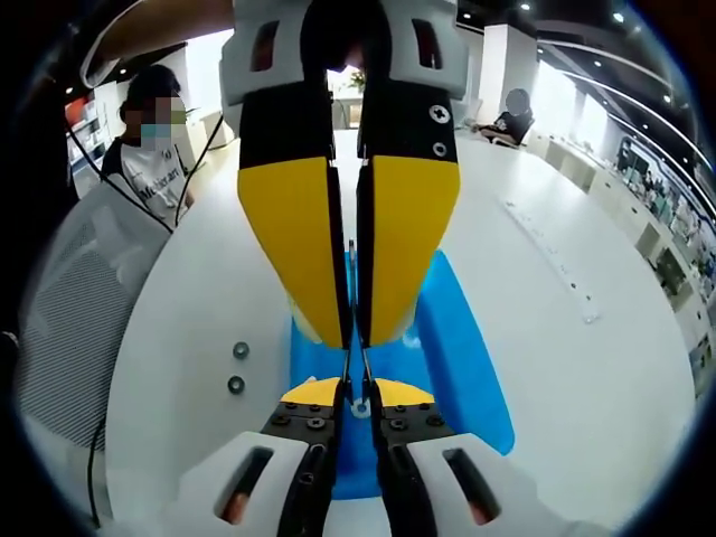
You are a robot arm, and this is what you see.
### From the camera's point of view, is the spot at [472, 365] or the spot at [314, 165] farther away? Tell me briefly.
Looks like the spot at [472, 365].

### Work out how much farther the spot at [429, 303] lies from the camera than the blue container at [462, 350] does. Tell me briefly.
The spot at [429, 303] sits 2.2 inches further back.

### I want to know how far the spot at [271, 329] is from the camera. Tell me briefly.
Its depth is about 7.7 inches.

### Distance from camera: which is greater, the spot at [178, 198] or the spot at [517, 192]? Tell me briefly.
It would be the spot at [178, 198].

### What depth would a depth sensor at the camera report for the spot at [253, 317]? Tell me briefly.
About 8.0 inches.

